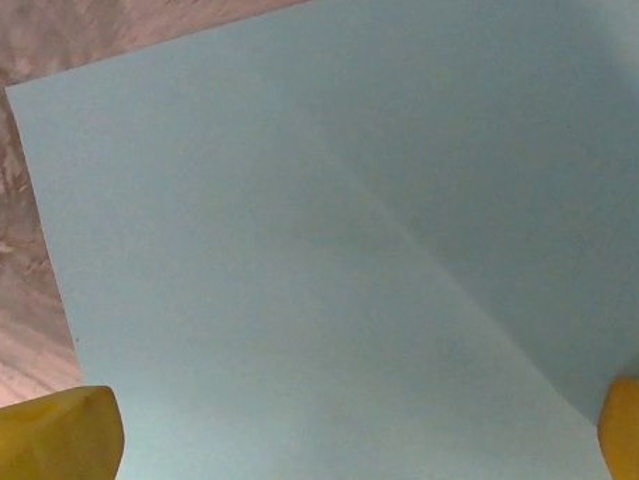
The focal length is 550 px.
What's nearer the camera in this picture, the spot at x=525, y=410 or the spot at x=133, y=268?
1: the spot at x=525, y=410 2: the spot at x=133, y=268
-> 1
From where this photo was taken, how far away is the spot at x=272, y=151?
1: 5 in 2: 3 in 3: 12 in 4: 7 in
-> 1
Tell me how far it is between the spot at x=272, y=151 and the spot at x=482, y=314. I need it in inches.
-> 2 in
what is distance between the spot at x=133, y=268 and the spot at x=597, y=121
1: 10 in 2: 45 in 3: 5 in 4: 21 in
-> 3
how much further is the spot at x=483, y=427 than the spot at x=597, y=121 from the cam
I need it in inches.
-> 1 in
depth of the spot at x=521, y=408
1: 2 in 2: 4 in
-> 2
